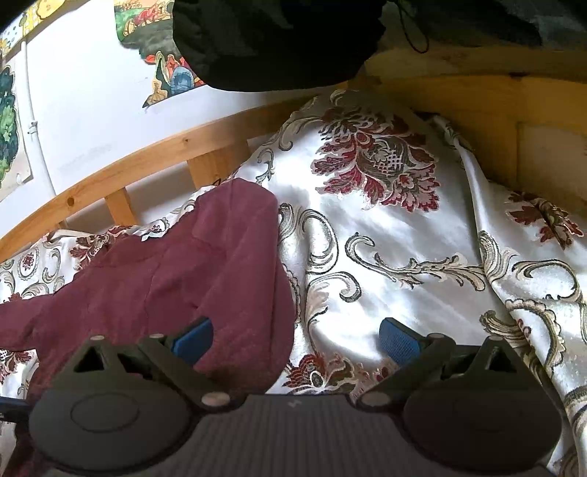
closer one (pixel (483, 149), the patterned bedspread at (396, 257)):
the patterned bedspread at (396, 257)
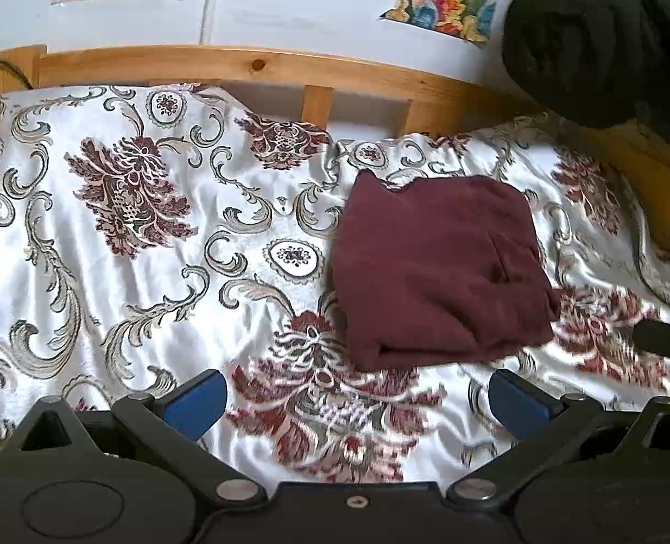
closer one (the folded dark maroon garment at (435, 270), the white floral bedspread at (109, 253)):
the white floral bedspread
